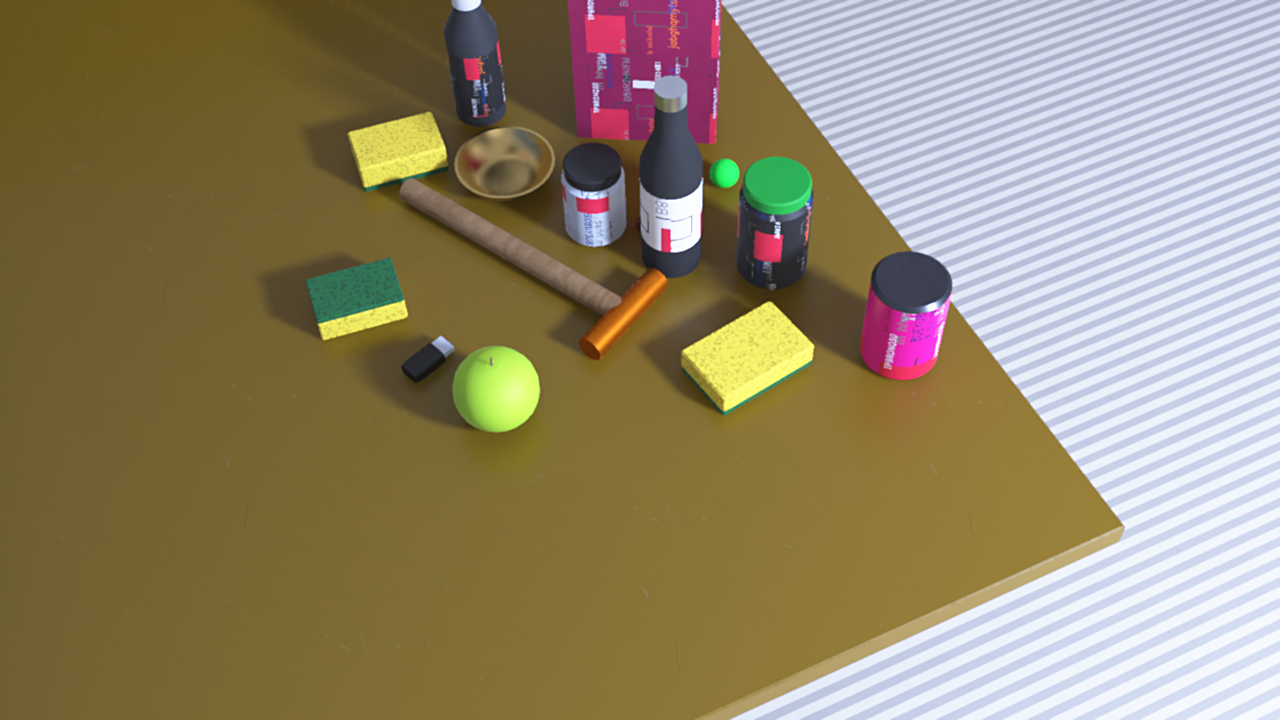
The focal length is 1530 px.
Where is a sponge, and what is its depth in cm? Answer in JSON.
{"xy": [398, 151], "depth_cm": 160.5}
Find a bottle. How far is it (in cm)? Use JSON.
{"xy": [671, 185], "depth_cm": 143.1}
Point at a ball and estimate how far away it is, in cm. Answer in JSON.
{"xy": [724, 173], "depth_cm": 158.8}
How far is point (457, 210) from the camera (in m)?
1.565
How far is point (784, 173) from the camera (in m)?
1.450
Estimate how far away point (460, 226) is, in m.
1.561
